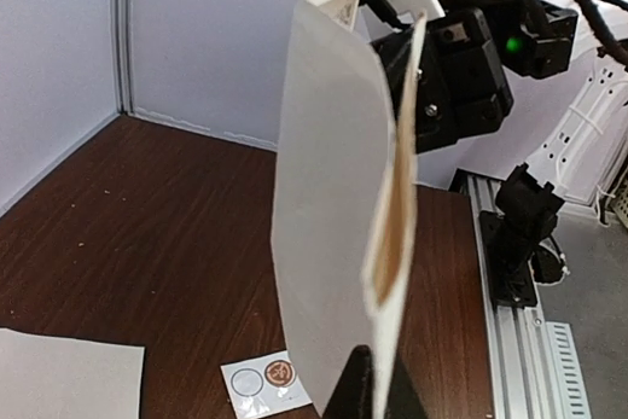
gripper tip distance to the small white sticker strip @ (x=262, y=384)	33.6 centimeters
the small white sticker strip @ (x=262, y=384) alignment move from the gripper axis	left: 11.3 centimeters / down: 27.1 centimeters
